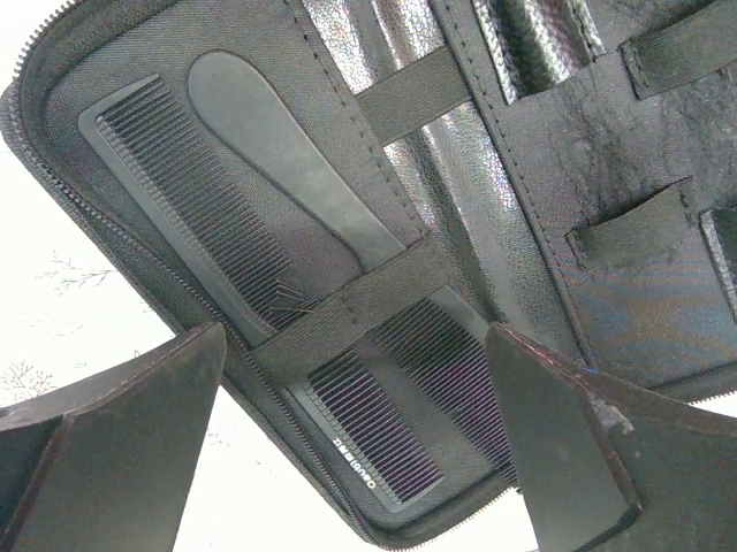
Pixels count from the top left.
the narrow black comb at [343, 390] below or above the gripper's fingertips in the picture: below
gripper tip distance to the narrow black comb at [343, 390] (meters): 0.027
